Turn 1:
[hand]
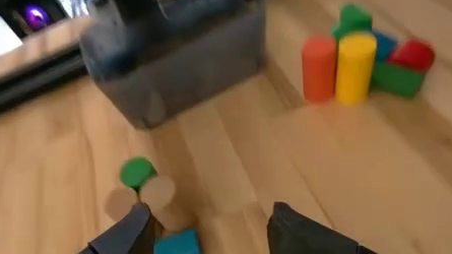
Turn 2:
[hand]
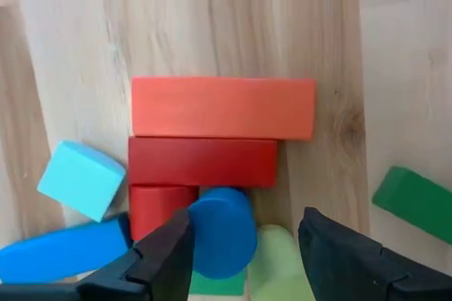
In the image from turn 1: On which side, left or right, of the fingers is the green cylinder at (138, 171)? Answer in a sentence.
Measured against the claw, the green cylinder at (138, 171) lies left.
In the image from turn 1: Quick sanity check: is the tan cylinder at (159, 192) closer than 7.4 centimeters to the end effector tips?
No.
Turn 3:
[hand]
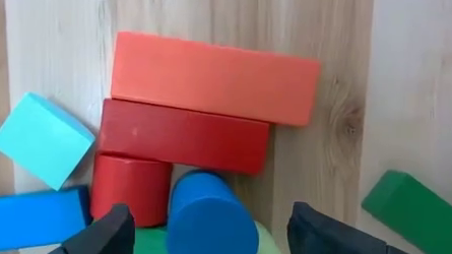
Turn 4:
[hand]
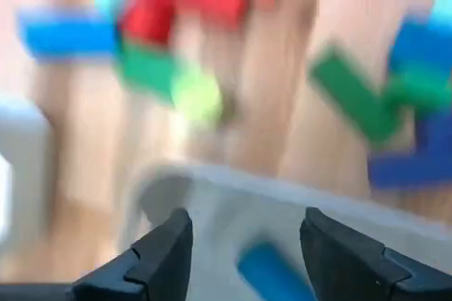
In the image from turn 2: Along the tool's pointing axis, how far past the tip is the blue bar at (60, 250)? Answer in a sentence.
Moving straight along its axis, the tool tip reaches the level of the blue bar at (60, 250) after 4.2 centimeters.
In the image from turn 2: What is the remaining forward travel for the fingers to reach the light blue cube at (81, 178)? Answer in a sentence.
The along-axis distance from the fingertips to the light blue cube at (81, 178) works out to 4.6 centimeters.
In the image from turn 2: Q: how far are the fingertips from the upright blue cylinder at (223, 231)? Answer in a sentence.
The upright blue cylinder at (223, 231) sits 0.8 centimeters from the gripper's fingertips.
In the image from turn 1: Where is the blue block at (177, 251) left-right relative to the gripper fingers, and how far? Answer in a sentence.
The sideways correction needed to align the end effector with the blue block at (177, 251) is 1.3 centimeters to the left.
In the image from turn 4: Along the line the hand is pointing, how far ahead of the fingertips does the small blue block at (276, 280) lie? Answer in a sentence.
Moving straight along its axis, the tool tip reaches the level of the small blue block at (276, 280) after 8.5 centimeters.
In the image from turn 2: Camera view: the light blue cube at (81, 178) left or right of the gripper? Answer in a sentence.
The lateral correction needed for the light blue cube at (81, 178) is to the left.
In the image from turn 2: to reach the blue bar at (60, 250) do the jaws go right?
No.
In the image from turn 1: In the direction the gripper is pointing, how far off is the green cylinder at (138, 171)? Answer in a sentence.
Projected onto the approach axis, the distance from the fingertips to the green cylinder at (138, 171) comes to 18.1 centimeters.
